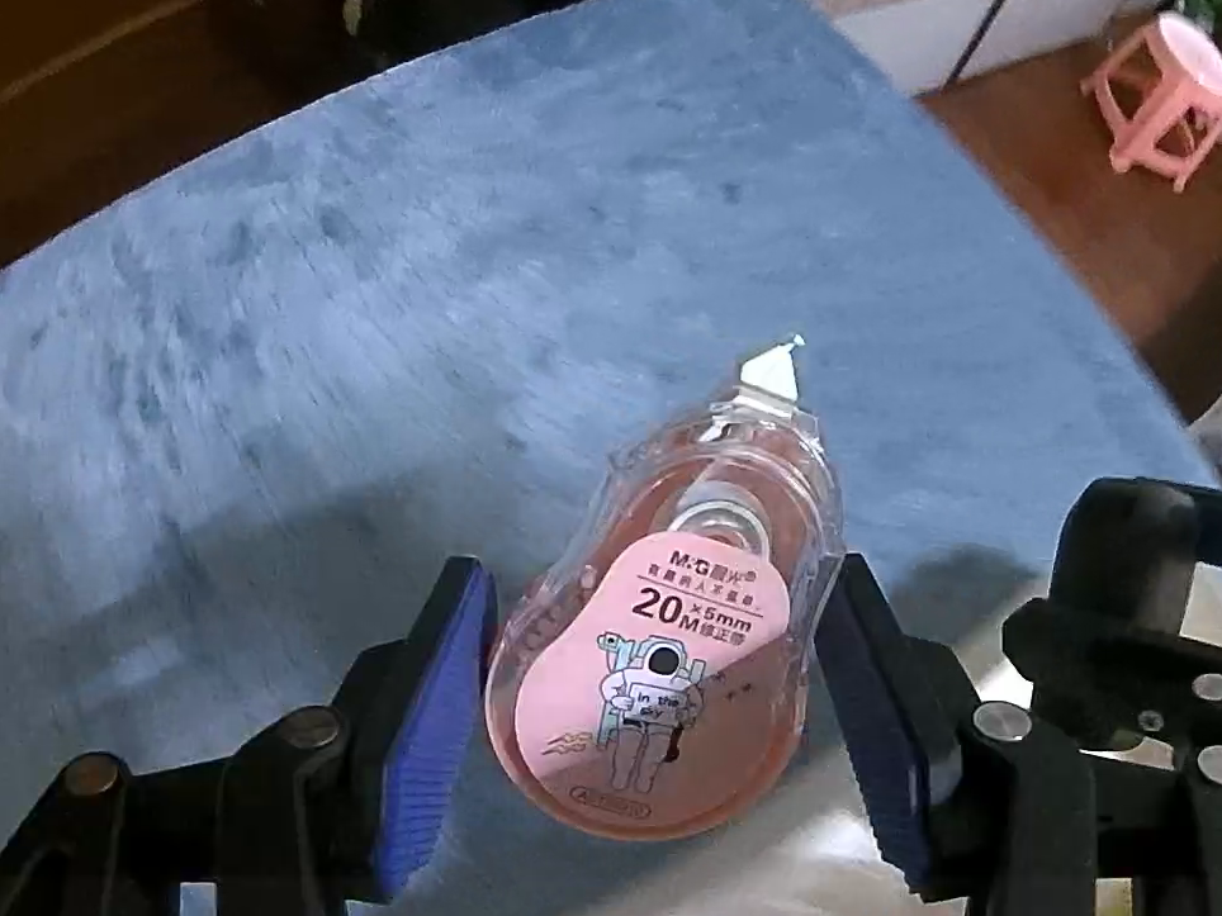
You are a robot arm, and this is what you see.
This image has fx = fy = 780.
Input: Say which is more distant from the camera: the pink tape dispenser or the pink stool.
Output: pink stool
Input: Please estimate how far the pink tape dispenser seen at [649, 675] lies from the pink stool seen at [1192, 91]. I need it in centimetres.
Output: 174.6
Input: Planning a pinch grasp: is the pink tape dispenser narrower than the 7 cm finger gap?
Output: Yes
